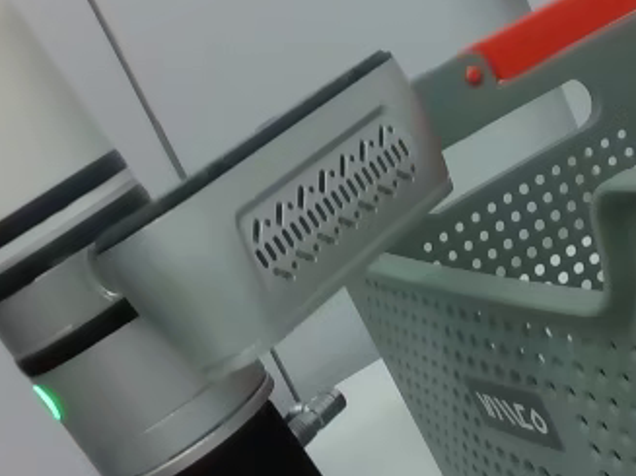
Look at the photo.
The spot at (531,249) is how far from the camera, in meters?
0.588

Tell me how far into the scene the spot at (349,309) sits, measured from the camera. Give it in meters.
0.829

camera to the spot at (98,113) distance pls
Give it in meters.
0.761

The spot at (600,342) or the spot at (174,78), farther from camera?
spot at (174,78)

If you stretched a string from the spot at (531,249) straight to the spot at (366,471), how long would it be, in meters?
0.158

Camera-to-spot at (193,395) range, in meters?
0.334

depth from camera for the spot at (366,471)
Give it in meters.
0.646

